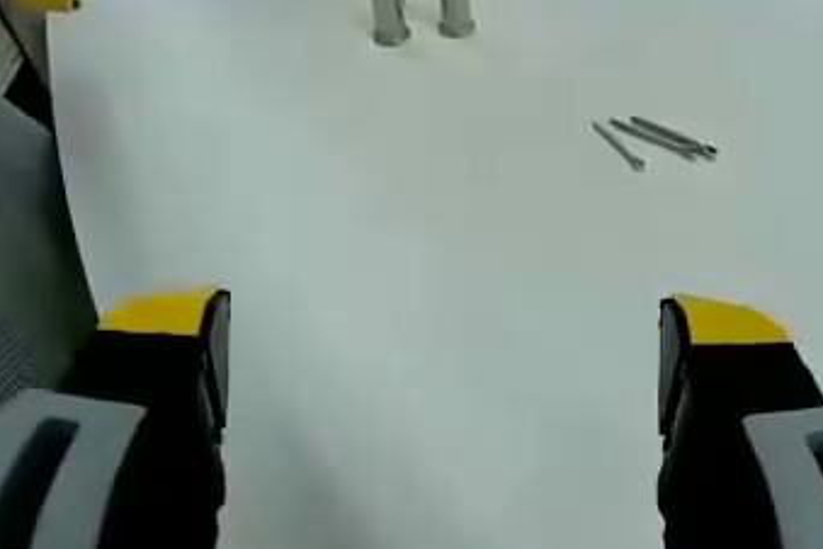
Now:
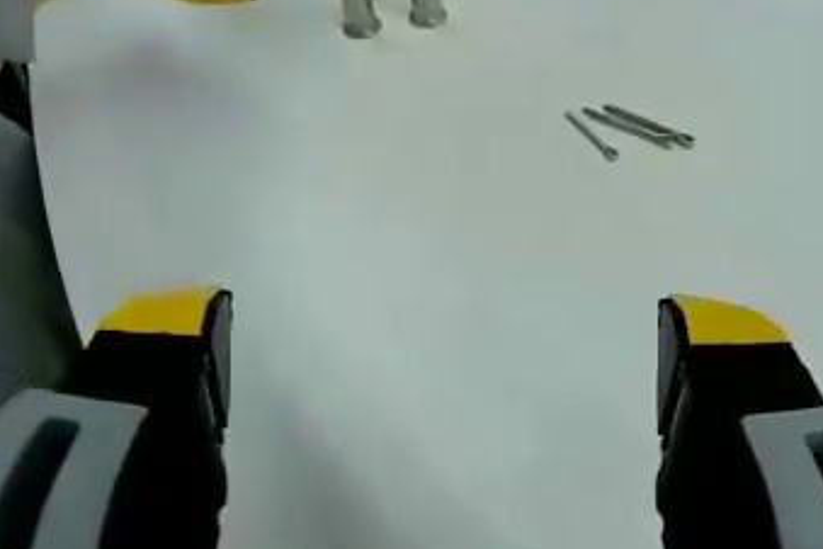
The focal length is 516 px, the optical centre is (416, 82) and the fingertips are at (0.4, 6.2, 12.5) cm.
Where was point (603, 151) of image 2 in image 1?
[630, 161]
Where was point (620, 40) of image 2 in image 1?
[642, 53]
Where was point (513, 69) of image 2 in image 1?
[540, 80]
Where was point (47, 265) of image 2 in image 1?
[70, 265]
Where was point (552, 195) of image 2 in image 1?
[579, 204]
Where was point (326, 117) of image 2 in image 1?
[357, 124]
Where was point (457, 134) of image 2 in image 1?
[486, 143]
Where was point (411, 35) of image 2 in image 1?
[439, 44]
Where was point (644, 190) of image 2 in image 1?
[665, 202]
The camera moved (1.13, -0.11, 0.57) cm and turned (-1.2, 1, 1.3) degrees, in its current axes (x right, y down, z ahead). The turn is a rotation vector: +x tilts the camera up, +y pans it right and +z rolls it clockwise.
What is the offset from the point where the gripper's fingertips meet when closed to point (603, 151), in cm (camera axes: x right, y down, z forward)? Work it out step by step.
Match in image 1: (630, 161)
Lens distortion: too large to triangulate
Depth ≈ 24.4 cm
Right of the camera ≈ 9.3 cm
Down from the camera ≈ 3.4 cm
Offset = (right, down, depth) - fingertips = (9.3, 3.4, 24.4) - (0.4, 6.2, 12.5) = (8.9, -2.8, 11.9) cm
Is that point where the fingertips would close? no
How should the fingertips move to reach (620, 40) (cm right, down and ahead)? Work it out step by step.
Match in image 1: (642, 53)
Lens distortion: too large to triangulate
Depth ≈ 31.3 cm
Right of the camera ≈ 13.1 cm
Down from the camera ≈ -2.7 cm
Offset = (right, down, depth) - fingertips = (13.1, -2.7, 31.3) - (0.4, 6.2, 12.5) = (12.7, -8.9, 18.8) cm
Is that point where the fingertips would close? no
